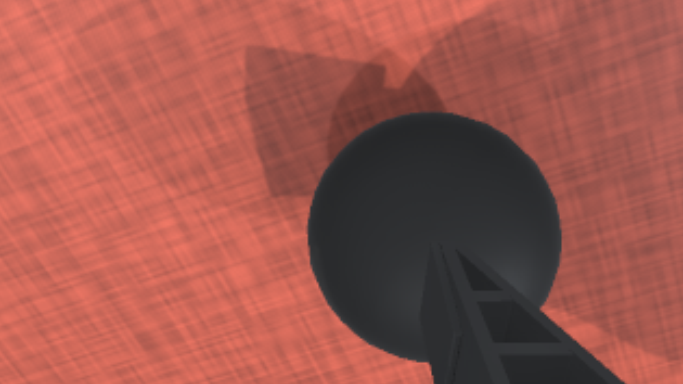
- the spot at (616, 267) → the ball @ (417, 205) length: 10 cm.
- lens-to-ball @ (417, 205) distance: 19 cm.
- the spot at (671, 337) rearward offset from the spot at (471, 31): 7 cm.
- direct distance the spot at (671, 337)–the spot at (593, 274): 4 cm.
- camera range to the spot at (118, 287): 26 cm.
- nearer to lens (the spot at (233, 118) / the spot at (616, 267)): The spot at (233, 118).
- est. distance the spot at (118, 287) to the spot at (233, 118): 6 cm.
